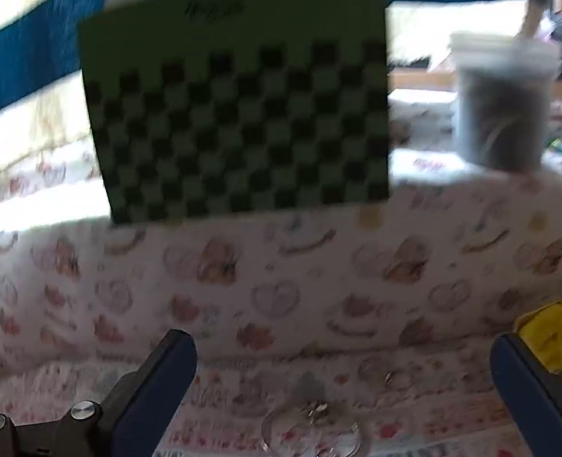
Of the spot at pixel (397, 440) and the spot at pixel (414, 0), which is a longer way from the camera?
the spot at pixel (414, 0)
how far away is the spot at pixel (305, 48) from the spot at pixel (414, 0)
approximately 0.144 m
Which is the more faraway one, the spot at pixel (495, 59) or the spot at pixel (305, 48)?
the spot at pixel (495, 59)
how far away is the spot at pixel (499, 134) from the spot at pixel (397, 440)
approximately 0.228 m
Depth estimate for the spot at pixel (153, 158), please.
approximately 0.197 m
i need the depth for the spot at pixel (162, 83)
approximately 0.176 m
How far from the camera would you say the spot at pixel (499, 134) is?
approximately 0.222 m
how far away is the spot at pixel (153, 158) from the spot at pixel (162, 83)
approximately 0.043 m
